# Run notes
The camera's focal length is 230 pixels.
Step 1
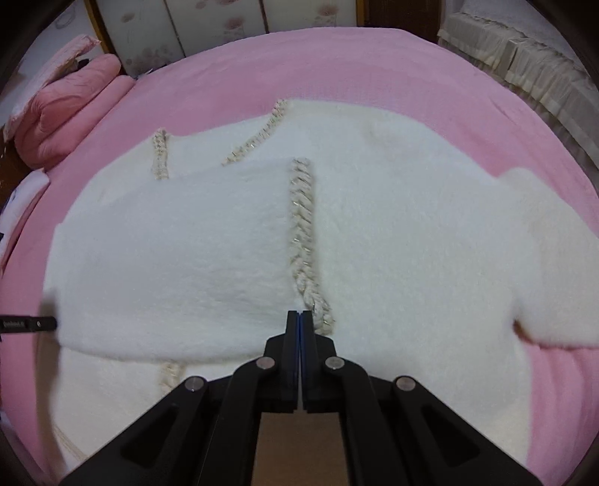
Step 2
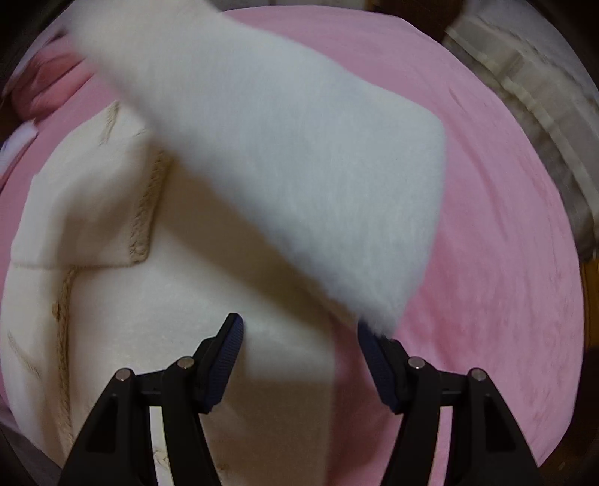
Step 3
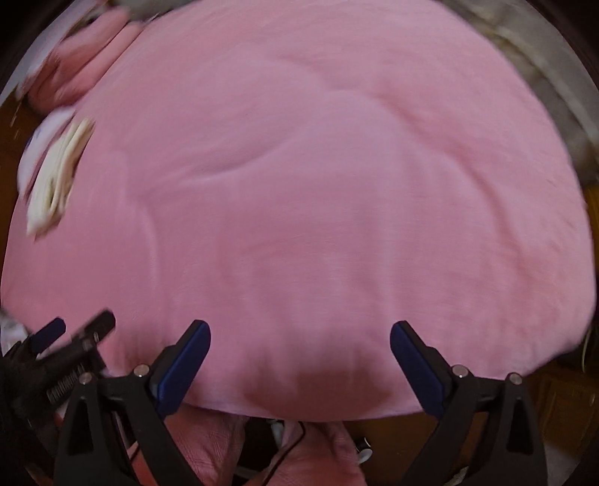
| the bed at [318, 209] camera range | 8.4 in. |
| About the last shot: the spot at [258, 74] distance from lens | 10.1 in. |
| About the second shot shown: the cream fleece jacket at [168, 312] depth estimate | 5.1 in. |
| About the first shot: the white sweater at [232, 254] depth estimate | 6.0 in. |
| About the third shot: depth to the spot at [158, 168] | 9.6 in. |
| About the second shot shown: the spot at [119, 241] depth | 5.5 in. |
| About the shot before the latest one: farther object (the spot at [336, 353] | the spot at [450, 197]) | The spot at [450, 197]. |
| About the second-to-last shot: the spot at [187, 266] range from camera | 5.5 in. |
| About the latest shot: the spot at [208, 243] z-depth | 8.5 in. |
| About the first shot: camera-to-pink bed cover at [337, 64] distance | 13.1 in. |
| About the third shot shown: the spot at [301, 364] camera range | 7.7 in. |
